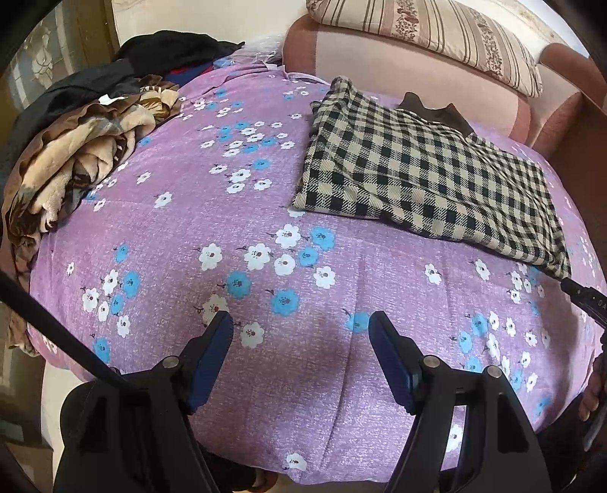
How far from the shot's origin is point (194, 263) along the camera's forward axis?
20.1 centimetres

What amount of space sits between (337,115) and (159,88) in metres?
0.47

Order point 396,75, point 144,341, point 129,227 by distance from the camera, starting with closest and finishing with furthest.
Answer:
point 144,341, point 129,227, point 396,75

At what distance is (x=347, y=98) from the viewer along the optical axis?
294 mm

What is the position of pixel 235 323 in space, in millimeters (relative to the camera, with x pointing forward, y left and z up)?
(174, 53, -55)

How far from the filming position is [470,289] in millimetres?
191

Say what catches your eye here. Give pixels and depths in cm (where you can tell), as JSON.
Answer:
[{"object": "purple flowered bedsheet", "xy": [265, 212], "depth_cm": 23.8}, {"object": "striped pillow", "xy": [436, 34]}, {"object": "black-and-beige checked garment", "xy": [424, 178], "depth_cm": 24.6}, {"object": "pink bolster", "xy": [398, 57]}, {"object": "brown collar", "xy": [436, 112], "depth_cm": 39.2}]

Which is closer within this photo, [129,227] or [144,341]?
[144,341]

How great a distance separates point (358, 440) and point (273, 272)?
15.7 centimetres

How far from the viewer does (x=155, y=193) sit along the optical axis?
253 millimetres

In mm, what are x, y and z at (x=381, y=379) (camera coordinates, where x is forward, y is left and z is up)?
(152, -61, -96)

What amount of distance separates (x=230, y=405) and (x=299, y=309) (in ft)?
0.31

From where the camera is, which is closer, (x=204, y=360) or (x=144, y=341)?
(x=204, y=360)

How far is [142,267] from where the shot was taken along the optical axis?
7.67 inches

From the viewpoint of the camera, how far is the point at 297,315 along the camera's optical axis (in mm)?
179

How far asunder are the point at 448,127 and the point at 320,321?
40.8 cm

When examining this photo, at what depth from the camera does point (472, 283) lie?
0.641 ft

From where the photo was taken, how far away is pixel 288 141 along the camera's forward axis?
1.034 ft
